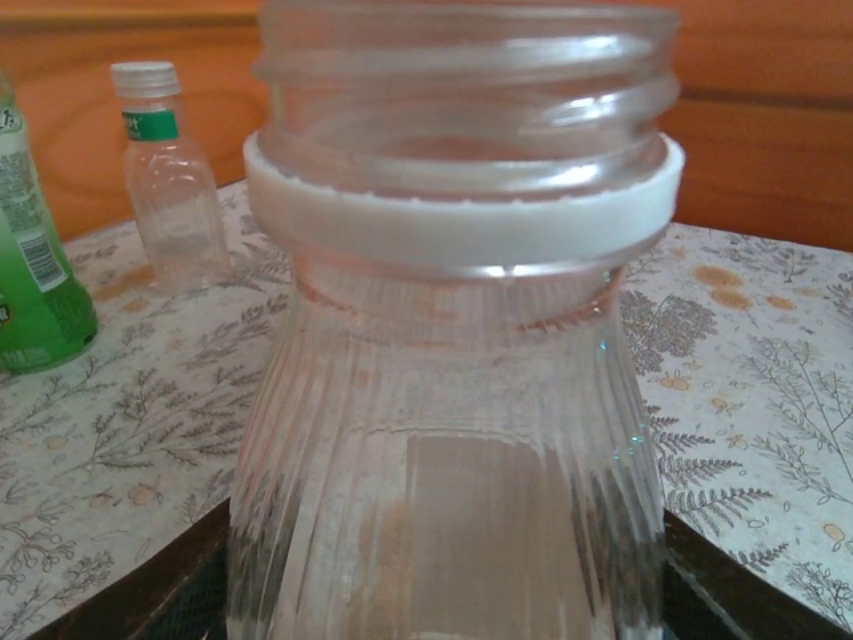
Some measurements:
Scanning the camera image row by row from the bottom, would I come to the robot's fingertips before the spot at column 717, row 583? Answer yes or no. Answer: no
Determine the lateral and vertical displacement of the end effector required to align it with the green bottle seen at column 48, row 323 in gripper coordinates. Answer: left by 23.3 centimeters / down by 6.8 centimeters
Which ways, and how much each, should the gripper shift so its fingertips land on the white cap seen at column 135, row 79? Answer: left by 19.6 centimeters / up by 6.3 centimeters / forward by 29.9 centimeters
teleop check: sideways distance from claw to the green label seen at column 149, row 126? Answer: left by 19.4 centimeters
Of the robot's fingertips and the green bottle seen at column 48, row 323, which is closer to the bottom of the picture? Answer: the robot's fingertips
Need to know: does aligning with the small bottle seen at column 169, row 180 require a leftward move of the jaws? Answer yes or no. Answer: yes
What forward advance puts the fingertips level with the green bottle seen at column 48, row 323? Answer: ~20.4 centimeters
